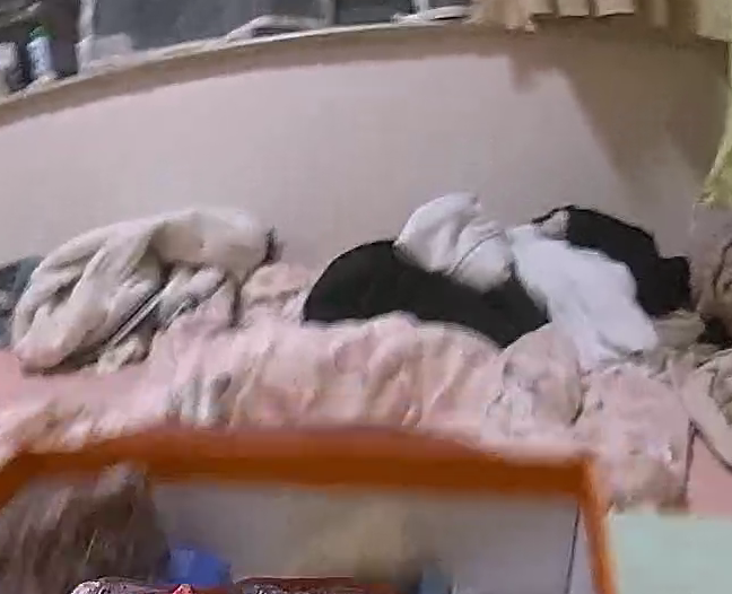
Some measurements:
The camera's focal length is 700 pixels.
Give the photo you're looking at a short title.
Rumpled clothes by a pale wall
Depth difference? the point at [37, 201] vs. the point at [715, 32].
About 30.2 cm.
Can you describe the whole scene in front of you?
I see a messy, pinkish surface that looks like a bed, with rumpled fabric and white, cream and black clothes heaped along a pale wall. An orange-brown frame is in the foreground, with some blurry items showing inside it. A ledge with various things on it runs along the top of the wall.
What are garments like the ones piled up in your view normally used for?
They are worn to cover the body and keep it warm.
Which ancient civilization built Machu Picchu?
The Inca
